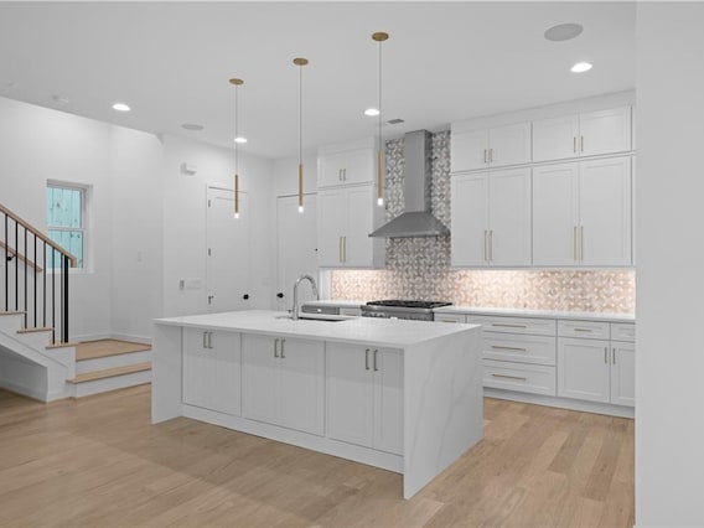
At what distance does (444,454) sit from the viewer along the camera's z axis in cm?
315

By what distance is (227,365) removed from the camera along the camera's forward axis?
3.93 metres

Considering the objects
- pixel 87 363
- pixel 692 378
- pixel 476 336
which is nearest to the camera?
pixel 692 378

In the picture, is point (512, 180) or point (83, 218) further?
point (83, 218)

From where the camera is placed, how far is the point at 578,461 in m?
3.27

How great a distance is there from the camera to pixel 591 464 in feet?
10.6

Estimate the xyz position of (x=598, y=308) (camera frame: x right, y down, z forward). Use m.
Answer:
(2.43, 0.43, 4.85)

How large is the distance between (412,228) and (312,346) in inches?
97.2

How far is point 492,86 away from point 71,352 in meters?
4.87

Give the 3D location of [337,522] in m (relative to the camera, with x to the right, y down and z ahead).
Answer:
(-0.07, 1.32, 2.52)

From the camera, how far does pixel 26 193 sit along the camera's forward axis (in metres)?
5.84

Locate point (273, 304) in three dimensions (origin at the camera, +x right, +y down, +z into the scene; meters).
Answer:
(-1.17, 0.60, 7.32)

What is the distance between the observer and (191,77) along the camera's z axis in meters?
4.07

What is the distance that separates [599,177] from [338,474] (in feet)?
11.4

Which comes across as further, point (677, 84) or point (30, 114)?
point (30, 114)

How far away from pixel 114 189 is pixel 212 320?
3.63m

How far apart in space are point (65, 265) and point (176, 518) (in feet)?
12.7

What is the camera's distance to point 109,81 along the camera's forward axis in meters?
4.16

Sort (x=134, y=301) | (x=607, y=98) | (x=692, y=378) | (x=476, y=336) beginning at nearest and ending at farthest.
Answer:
1. (x=692, y=378)
2. (x=476, y=336)
3. (x=607, y=98)
4. (x=134, y=301)

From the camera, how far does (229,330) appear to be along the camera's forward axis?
12.2ft

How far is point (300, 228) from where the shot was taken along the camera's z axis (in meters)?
7.07

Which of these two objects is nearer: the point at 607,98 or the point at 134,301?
the point at 607,98

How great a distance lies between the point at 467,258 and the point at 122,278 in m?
4.45
